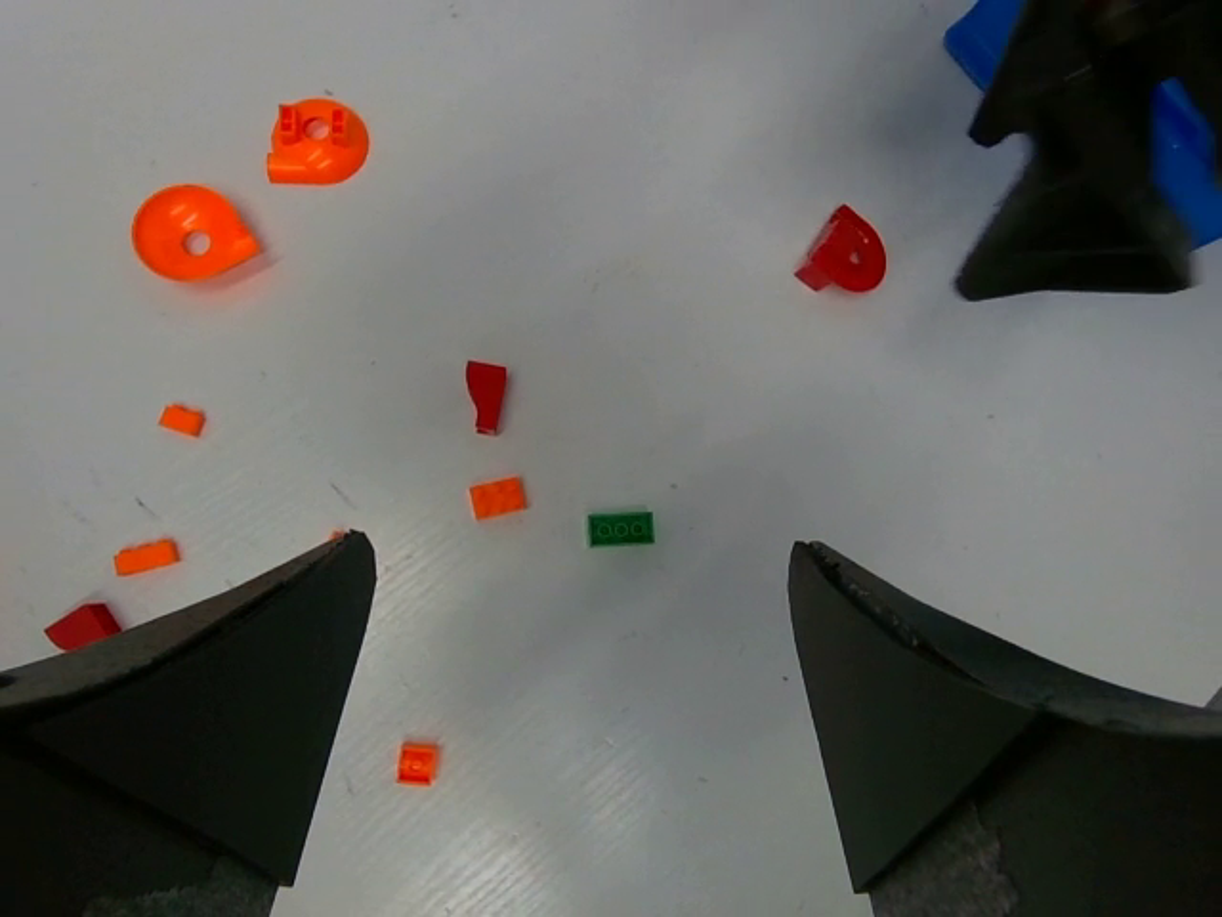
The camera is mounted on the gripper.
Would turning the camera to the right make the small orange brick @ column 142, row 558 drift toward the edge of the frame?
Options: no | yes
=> yes
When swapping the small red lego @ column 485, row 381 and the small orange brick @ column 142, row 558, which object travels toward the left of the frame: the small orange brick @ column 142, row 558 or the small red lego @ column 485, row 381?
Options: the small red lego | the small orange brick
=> the small red lego
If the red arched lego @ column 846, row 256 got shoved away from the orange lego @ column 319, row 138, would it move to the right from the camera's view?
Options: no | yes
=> yes
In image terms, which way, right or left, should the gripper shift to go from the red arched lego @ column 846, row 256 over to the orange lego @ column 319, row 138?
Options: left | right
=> left
